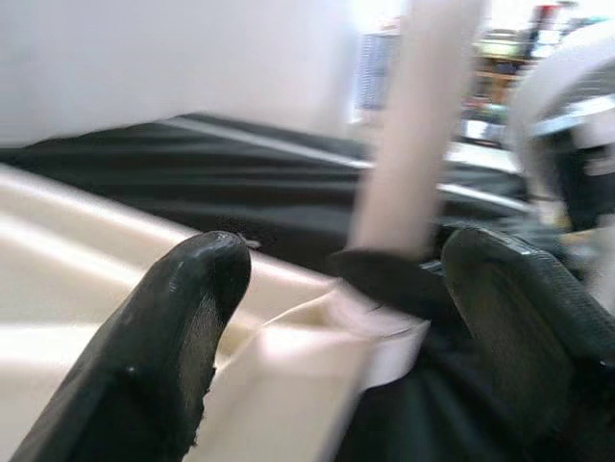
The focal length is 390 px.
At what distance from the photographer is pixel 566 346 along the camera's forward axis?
5.9 cm

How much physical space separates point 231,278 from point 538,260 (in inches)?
2.44

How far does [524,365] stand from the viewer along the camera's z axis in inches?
2.64

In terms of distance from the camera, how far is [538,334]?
2.52 inches

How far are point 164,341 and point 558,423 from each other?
0.062 metres

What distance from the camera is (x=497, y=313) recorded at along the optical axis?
0.075 meters

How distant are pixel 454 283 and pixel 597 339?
0.040 m

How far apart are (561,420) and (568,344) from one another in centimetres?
1.2

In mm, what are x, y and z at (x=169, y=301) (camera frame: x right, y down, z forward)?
(-23, 12, 64)

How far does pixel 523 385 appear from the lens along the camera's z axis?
0.222 ft

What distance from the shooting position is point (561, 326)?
0.061 metres

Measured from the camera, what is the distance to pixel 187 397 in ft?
0.211

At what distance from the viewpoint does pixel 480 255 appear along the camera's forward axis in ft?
0.273

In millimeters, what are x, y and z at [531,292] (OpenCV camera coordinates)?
(38, 11, 67)

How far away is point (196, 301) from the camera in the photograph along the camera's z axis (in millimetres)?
67

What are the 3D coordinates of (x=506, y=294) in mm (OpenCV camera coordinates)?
(36, 12, 73)

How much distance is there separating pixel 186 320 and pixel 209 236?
3.2 cm
